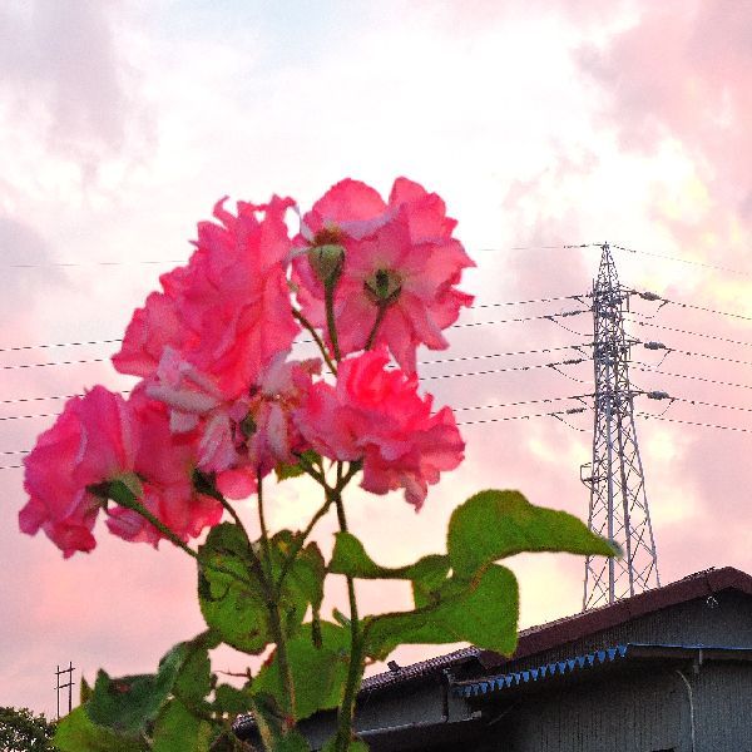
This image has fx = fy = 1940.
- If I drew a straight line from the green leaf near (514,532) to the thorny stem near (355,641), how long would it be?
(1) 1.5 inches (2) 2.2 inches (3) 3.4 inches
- (3)
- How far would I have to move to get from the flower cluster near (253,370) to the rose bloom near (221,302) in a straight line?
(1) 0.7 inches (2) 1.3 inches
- (2)
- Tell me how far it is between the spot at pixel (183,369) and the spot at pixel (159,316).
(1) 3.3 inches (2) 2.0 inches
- (2)
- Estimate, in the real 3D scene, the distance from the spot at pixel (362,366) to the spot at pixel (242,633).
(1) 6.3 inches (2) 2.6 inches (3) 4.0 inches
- (1)
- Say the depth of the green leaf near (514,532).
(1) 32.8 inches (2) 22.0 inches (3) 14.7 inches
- (1)
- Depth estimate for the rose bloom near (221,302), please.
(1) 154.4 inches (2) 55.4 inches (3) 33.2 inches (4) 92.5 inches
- (3)
